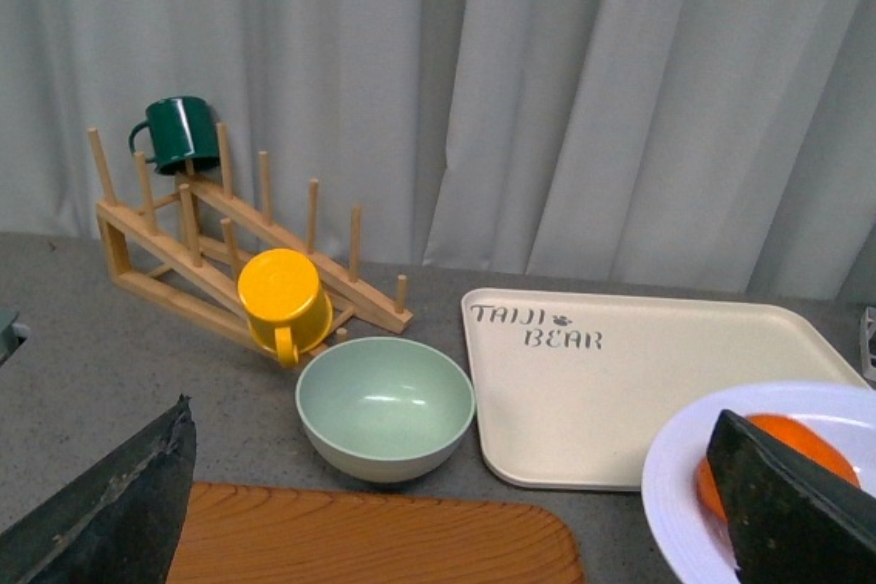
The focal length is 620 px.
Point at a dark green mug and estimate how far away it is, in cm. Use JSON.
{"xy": [179, 121], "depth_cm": 65.0}
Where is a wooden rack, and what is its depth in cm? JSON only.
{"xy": [193, 255], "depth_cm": 58.9}
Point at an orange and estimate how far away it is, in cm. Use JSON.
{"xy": [794, 433], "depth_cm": 40.7}
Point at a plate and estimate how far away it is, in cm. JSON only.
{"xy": [845, 414], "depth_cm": 44.6}
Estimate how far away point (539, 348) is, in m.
0.621
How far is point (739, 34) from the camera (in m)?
0.588
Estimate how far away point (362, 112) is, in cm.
64.3
